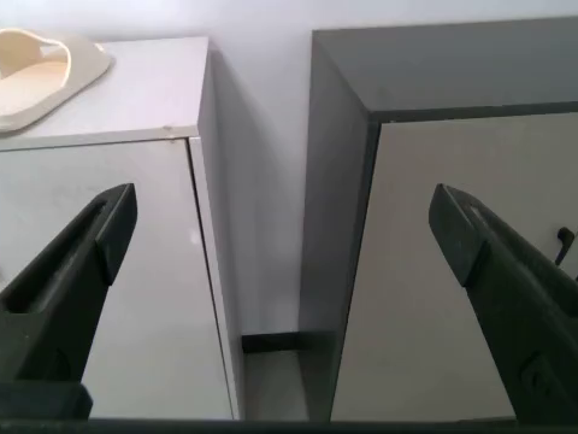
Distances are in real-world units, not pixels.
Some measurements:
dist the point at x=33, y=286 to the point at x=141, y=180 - 14 inches.
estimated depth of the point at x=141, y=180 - 17 inches.
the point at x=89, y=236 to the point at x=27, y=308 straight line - 1 inch.
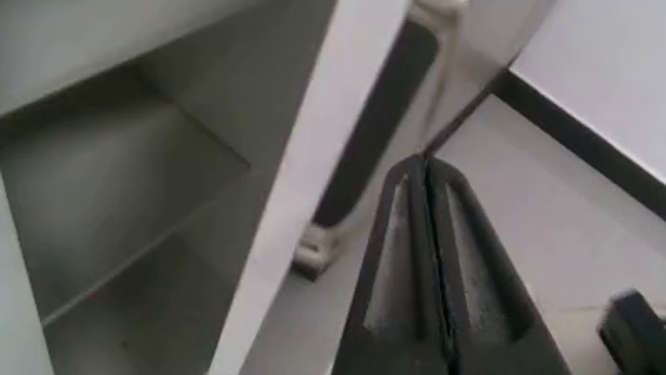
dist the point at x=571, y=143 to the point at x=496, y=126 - 8 inches.
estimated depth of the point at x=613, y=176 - 51 inches.
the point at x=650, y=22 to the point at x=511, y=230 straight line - 21 inches.
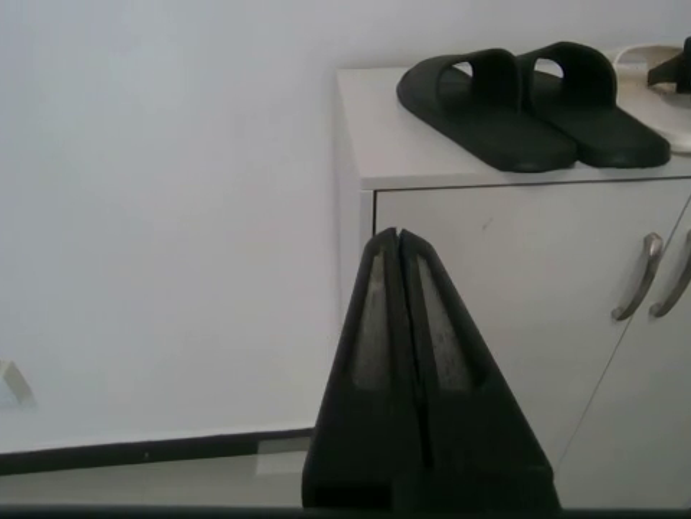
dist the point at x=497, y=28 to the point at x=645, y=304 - 16 inches.
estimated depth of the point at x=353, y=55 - 24 inches.
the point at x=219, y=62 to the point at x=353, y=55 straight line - 7 inches.
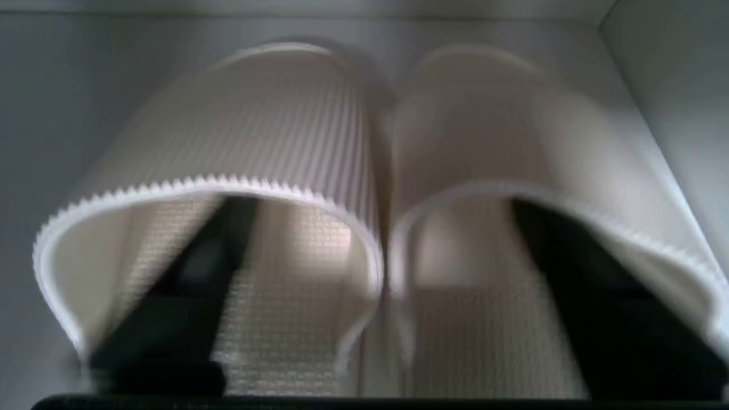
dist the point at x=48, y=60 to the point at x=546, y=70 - 10 inches.
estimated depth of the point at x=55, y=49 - 8 inches.
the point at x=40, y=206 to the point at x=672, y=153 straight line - 11 inches.
